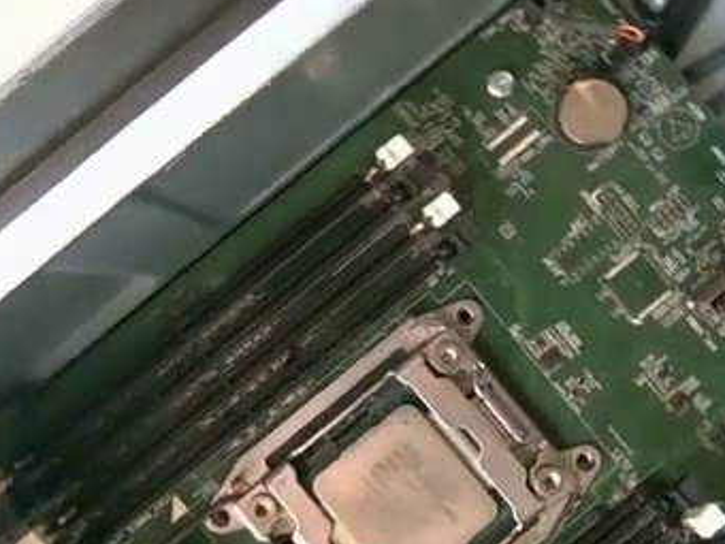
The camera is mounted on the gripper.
Q1. Compute the norm of the vector from the cpu at 399,483 to point 365,466.
A1. About 11 millimeters

Q2. what depth is the cpu at 399,483 at
A2. About 242 millimeters

Q3. Point 67,62 vs point 365,466, which is nearer the lens?
A3. Point 67,62

Q4. Need to know if point 610,118 is further from the camera than point 399,22. Write 1 for yes and 0 for no.
A4. 1

Q5. the camera and point 666,33 less than 400 millimeters apart? Write 1 for yes and 0 for no.
A5. 1

Q6. Distance of point 691,101 from the lens?
A6. About 254 millimeters

Q7. From this vantage point, how far off is point 521,39?
A7. About 253 millimeters

